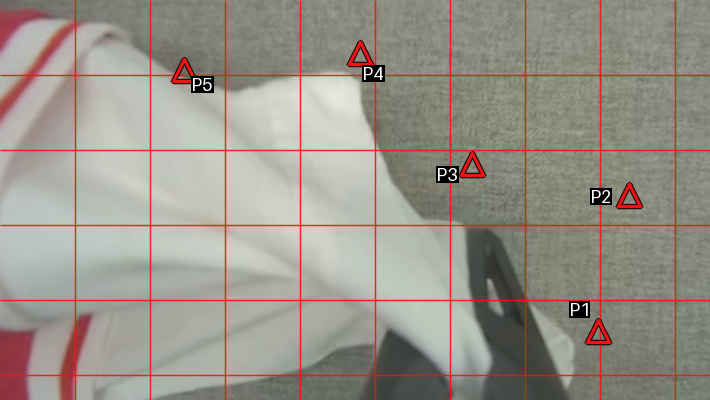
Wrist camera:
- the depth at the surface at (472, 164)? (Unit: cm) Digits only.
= 13.0
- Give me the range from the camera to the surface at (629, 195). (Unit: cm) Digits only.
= 12.5
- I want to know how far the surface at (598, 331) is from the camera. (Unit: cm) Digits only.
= 12.8
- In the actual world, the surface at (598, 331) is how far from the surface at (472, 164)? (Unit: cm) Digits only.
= 5.2
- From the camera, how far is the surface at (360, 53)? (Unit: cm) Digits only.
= 13.3
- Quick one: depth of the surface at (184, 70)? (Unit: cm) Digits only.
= 13.9
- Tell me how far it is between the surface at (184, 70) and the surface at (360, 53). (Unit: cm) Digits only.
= 4.3
